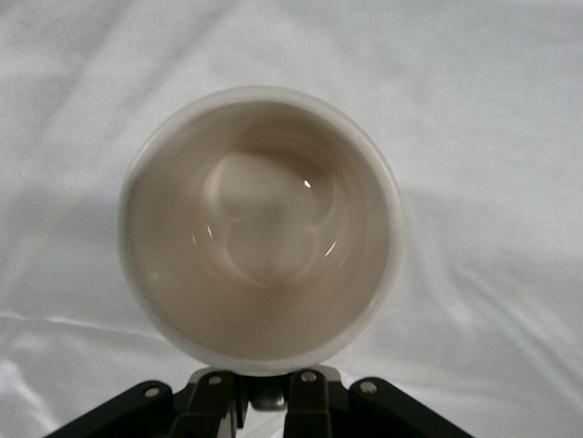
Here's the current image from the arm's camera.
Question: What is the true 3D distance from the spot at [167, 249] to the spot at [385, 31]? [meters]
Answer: 0.163 meters.

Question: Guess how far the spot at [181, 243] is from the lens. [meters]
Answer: 0.164 meters.

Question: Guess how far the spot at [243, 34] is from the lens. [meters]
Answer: 0.197 meters.

